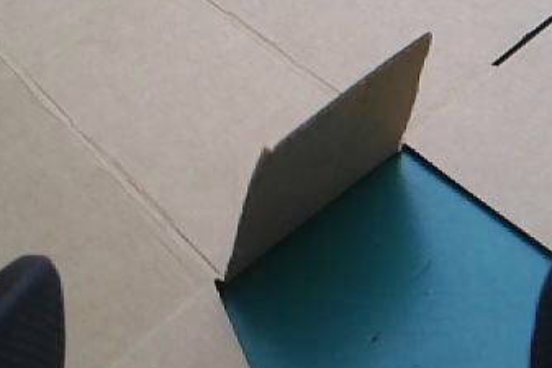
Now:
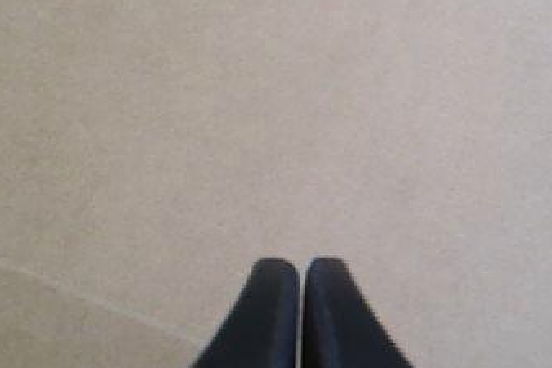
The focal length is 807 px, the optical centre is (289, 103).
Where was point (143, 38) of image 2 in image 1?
[23, 237]
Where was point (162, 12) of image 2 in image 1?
[39, 206]
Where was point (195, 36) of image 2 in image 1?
[76, 221]
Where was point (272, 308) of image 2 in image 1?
on the gripper
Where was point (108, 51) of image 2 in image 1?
out of view
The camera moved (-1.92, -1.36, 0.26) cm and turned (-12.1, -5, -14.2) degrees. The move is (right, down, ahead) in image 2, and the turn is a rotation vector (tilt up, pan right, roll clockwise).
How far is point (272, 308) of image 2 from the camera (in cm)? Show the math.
Same point in image 1: it moves with the camera, so can't triangulate
Depth by eye ≈ 10.1 cm
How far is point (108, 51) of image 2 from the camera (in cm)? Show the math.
Same point in image 1: out of view, so can't triangulate
Depth by eye ≈ 33.9 cm
